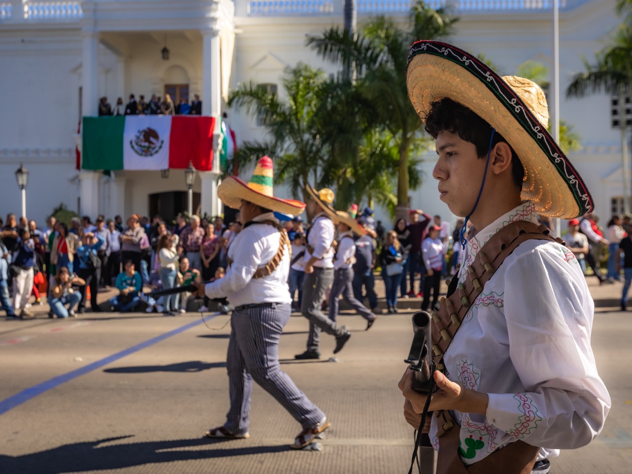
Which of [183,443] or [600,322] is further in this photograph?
[600,322]

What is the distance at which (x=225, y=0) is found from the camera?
27410mm

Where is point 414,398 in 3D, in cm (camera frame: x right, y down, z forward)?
(25, 40, 175)

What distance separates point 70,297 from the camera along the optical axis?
44.1ft

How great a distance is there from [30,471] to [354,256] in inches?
341

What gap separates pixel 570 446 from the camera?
1.75m

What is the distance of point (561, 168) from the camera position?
188 cm

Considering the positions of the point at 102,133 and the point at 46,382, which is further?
the point at 102,133

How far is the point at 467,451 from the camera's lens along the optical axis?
191 centimetres

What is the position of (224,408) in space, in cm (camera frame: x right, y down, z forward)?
(-81, 152, 622)

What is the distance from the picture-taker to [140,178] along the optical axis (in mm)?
29572

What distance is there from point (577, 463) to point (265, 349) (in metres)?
2.26

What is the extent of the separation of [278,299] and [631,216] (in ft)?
61.6

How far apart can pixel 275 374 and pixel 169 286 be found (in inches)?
361

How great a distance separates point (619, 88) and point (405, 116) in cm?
946

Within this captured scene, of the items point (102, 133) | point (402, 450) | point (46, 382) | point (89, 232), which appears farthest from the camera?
point (102, 133)

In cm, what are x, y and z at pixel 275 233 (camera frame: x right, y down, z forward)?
(-31, -3, 531)

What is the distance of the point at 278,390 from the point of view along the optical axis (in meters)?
4.92

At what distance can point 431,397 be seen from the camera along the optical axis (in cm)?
173

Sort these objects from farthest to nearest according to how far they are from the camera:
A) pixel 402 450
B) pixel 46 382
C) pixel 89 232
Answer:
pixel 89 232
pixel 46 382
pixel 402 450

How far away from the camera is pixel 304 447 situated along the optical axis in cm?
500

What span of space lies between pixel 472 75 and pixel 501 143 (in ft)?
0.70

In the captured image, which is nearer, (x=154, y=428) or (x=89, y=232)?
(x=154, y=428)
